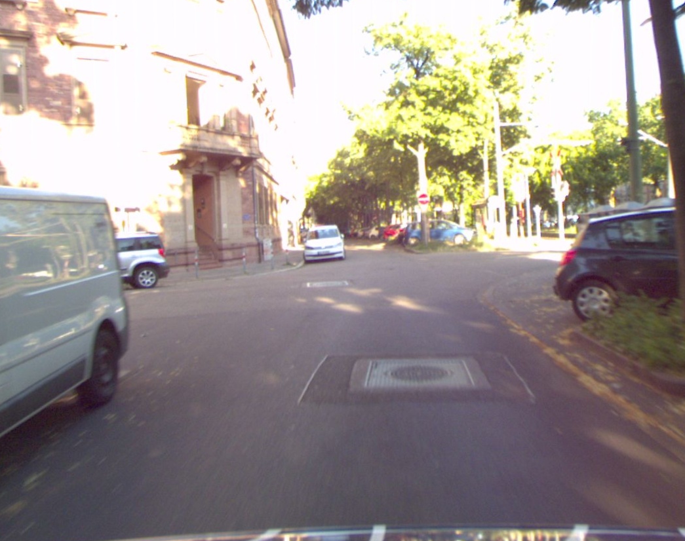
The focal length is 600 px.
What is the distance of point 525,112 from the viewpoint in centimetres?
3404

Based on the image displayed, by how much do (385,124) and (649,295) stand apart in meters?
24.5

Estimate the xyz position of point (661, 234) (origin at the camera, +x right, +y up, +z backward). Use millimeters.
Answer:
(4121, 471, -7417)

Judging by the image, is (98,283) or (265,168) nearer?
(98,283)

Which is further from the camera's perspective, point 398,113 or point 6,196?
point 398,113

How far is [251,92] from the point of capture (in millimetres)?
27153

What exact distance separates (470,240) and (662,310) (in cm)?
2181

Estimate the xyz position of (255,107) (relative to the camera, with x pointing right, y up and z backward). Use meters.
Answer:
(-4.17, 8.02, -29.05)

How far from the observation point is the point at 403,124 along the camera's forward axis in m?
30.9

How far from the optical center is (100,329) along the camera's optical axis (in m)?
5.64

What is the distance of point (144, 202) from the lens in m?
22.0

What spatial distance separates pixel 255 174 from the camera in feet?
89.3

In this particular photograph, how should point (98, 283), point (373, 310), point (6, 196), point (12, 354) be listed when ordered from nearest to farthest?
point (12, 354), point (98, 283), point (373, 310), point (6, 196)

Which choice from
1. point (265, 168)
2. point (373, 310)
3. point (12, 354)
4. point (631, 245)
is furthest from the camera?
point (265, 168)

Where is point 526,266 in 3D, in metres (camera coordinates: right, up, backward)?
(5.58, 0.15, -17.70)

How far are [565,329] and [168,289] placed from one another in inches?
518

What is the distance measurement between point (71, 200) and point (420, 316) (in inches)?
606

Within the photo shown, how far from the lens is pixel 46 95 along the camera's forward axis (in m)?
20.4

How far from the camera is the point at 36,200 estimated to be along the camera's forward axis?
67.0 feet

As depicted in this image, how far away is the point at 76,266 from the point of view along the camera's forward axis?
525 cm

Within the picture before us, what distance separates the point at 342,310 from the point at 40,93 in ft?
49.6

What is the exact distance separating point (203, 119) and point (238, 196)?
11.6 feet

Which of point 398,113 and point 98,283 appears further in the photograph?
point 398,113
